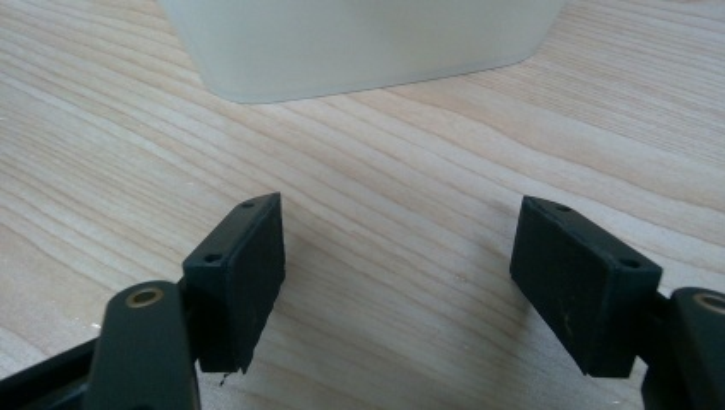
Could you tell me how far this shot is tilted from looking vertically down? 28 deg.
